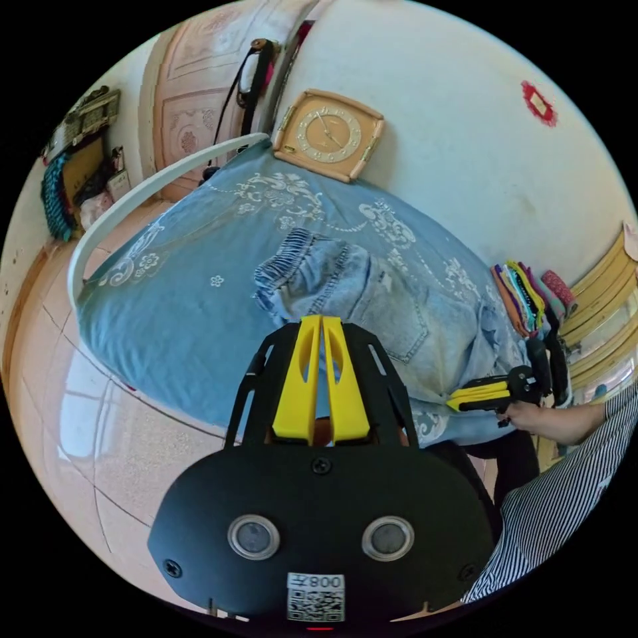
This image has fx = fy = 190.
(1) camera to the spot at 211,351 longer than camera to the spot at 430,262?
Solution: No
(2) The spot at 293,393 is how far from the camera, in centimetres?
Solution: 7.4 cm
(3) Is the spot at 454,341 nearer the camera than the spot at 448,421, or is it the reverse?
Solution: The spot at 448,421
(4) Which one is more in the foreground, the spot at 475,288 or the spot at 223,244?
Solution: The spot at 223,244
